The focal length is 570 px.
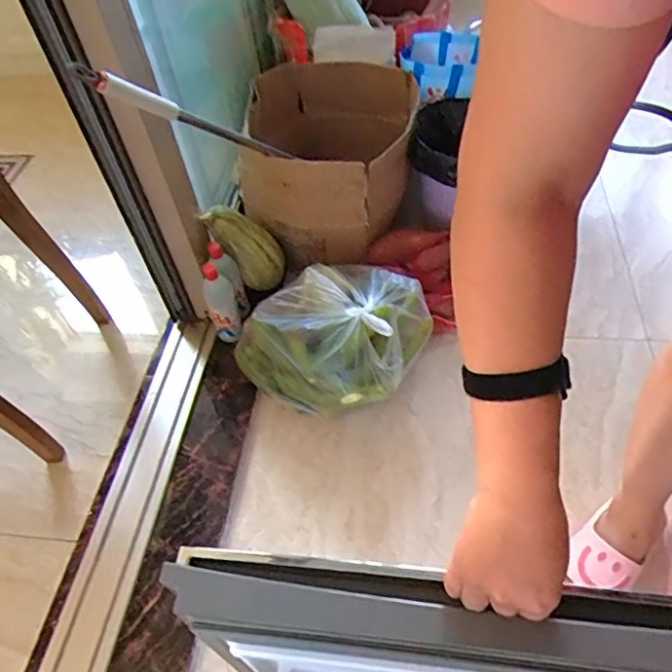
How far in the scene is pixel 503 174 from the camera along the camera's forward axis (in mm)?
331

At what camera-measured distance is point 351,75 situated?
4.846ft

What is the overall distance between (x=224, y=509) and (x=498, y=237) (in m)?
0.801

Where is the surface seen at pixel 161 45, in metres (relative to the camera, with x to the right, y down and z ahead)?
(-0.322, -0.535, 1.046)

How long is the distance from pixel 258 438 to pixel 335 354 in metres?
0.219

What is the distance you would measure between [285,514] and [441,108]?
881mm

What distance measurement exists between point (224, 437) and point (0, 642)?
465 millimetres

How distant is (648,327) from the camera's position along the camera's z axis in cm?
117.4

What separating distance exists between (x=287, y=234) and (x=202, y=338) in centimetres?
28.6

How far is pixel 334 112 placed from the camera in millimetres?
1457

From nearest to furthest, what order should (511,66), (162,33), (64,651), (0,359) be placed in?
1. (511,66)
2. (64,651)
3. (162,33)
4. (0,359)

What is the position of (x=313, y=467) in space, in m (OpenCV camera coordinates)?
(-0.042, 0.240, 1.033)

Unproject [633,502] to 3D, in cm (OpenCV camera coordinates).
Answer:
(43.0, 24.0, 82.1)

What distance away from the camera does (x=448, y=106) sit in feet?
3.960

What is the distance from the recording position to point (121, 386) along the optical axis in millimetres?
1185

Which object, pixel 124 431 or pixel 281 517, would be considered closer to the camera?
pixel 281 517

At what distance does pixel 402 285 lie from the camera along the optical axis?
3.471ft

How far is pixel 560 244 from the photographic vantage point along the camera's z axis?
364 millimetres

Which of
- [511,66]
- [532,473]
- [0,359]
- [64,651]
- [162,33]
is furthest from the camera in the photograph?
[0,359]

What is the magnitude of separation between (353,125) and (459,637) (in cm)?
133.3

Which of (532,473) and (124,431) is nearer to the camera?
(532,473)

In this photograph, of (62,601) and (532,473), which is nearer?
(532,473)

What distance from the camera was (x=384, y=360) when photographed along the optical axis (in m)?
0.989
